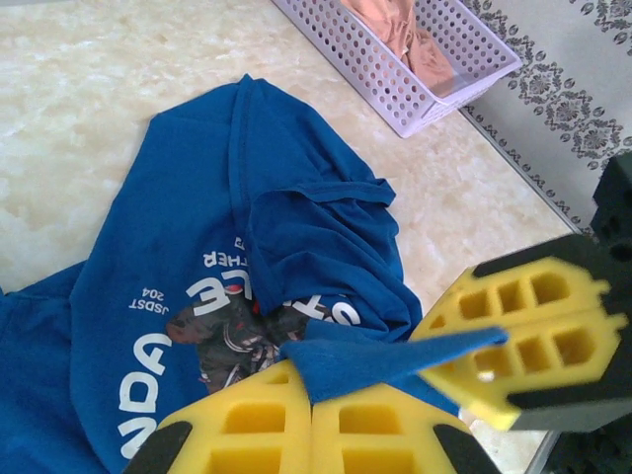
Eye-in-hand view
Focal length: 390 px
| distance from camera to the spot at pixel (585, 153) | 59.8 cm |
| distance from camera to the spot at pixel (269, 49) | 52.9 cm |
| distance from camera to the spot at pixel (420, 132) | 55.8 cm |
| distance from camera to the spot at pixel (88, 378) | 26.2 cm |
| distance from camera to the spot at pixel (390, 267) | 40.3 cm |
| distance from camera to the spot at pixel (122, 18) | 46.4 cm |
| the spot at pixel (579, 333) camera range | 11.5 cm |
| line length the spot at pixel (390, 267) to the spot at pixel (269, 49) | 34.4 cm |
